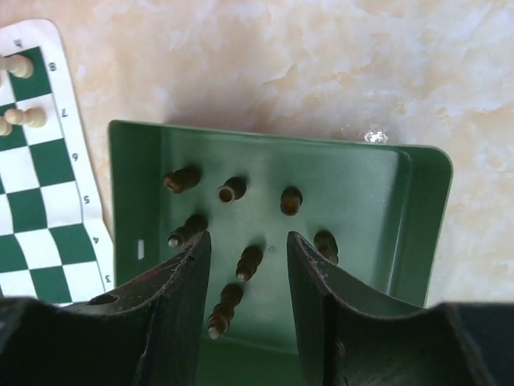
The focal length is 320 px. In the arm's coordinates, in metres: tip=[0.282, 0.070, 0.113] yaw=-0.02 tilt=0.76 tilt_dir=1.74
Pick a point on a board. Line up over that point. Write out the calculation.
Board: at (56, 244)
Where the gripper would land: (273, 205)
Gap right in the image ≈ -0.197 m
Gap up in the image ≈ -0.042 m
Image right, in the arm's axes = (cos(yaw), sin(yaw)) = (cos(-0.02), sin(-0.02)) = (1.000, -0.020)
Image up, in the arm's axes = (-sin(yaw), cos(yaw)) = (0.020, 1.000)
Move = gap right × image right + gap up × image up = -0.197 × (1.000, -0.020) + (-0.042) × (0.020, 1.000) = (-0.198, -0.038) m
Goal = tip + move = (0.282, 0.070) + (-0.198, -0.038) = (0.084, 0.032) m
Length of the move = √((-0.198)² + (-0.038)²) = 0.202 m
Lined up to begin with (within 0.02 m)? 0.202 ≥ 0.02, so no
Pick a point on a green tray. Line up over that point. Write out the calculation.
Green tray: at (379, 196)
Where the gripper would land: (273, 205)
Gap right in the image ≈ 0.079 m
Gap up in the image ≈ 0.010 m
Image right, in the arm's axes = (cos(yaw), sin(yaw)) = (cos(-0.02), sin(-0.02)) = (1.000, -0.020)
Image up, in the arm's axes = (-sin(yaw), cos(yaw)) = (0.020, 1.000)
Move = gap right × image right + gap up × image up = 0.079 × (1.000, -0.020) + 0.010 × (0.020, 1.000) = (0.079, 0.008) m
Goal = tip + move = (0.282, 0.070) + (0.079, 0.008) = (0.361, 0.078) m
Length of the move = √(0.079² + 0.008²) = 0.079 m
Lined up to begin with (within 0.02 m)? 0.079 ≥ 0.02, so no
